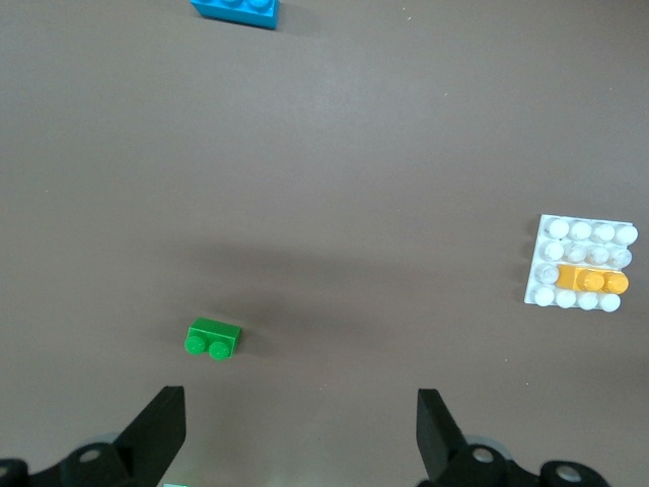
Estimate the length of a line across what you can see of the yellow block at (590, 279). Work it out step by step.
Actual size ≈ 8.8 cm
Endpoints: (559, 276), (628, 284)
Apparent size = √((628 - 559)² + (284 - 276)²) = 69 px
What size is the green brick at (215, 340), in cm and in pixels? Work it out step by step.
Actual size ≈ 6.4 cm
Endpoints: (187, 332), (235, 346)
Apparent size = √((235 - 187)² + (346 - 332)²) = 50 px
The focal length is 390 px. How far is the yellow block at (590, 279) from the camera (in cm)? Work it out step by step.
Distance from the camera = focal length × actual size / apparent size = 390 × 8.8 / 69 = 49.7 cm
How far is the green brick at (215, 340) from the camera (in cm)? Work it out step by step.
Distance from the camera = focal length × actual size / apparent size = 390 × 6.4 / 50 = 49.9 cm
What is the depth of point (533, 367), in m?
0.581
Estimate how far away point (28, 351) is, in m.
0.556
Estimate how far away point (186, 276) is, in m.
0.539
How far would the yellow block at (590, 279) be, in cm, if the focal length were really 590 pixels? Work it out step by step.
Distance from the camera = focal length × actual size / apparent size = 590 × 8.8 / 69 = 75.2 cm
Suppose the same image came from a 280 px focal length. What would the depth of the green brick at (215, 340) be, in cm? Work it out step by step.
Distance from the camera = focal length × actual size / apparent size = 280 × 6.4 / 50 = 35.8 cm
